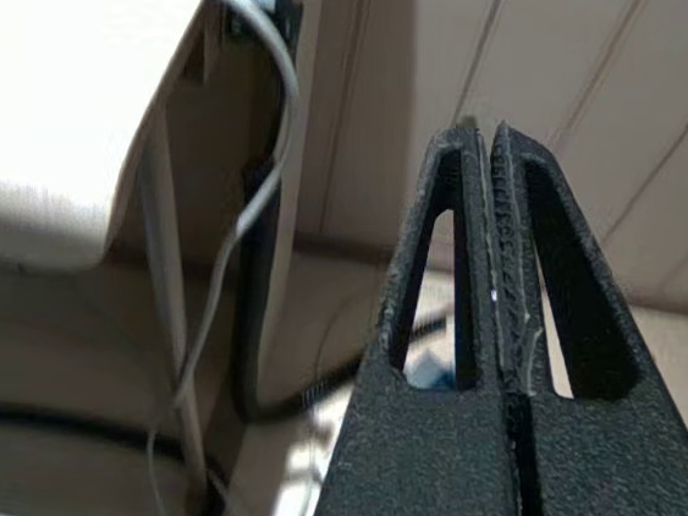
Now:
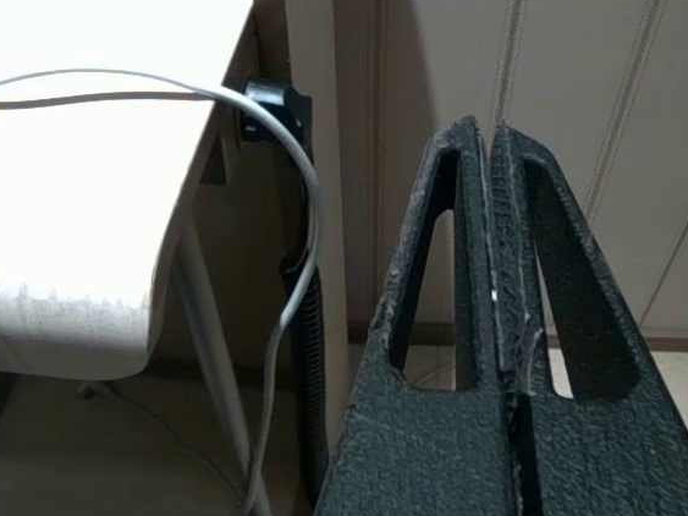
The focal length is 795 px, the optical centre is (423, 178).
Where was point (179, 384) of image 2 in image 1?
[118, 267]
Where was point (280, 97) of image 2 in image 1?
out of view
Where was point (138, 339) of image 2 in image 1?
[97, 233]
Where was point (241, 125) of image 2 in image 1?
[227, 22]
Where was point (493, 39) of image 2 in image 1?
out of view
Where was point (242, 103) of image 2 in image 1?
[235, 2]
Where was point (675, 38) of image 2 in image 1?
out of view
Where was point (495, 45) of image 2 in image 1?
out of view
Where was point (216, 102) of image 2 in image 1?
out of view
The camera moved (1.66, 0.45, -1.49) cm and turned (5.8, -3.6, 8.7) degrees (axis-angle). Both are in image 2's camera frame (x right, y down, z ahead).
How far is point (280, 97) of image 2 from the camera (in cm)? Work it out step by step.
Same point in image 1: out of view, so can't triangulate
Depth by eye ≈ 40.3 cm
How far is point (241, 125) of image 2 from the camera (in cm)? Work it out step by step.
Same point in image 1: (227, 22)
Lens distortion: small
With the camera's turn undone = (227, 22) rotated by (-5.8, 3.6, -8.7) degrees = (267, 132)
Shift in x = 267 − 241 = 26 px
Pixels from centre = 267 − 423 = -156 px
Depth = (focal length × move right − pixels from centre × move ahead) / shift = (795 × 1.66 − (-156) × (-1.49)) / 26 = (1319.7 − 232.44) / 26 = 1087.26 / 26 = 41.8 cm
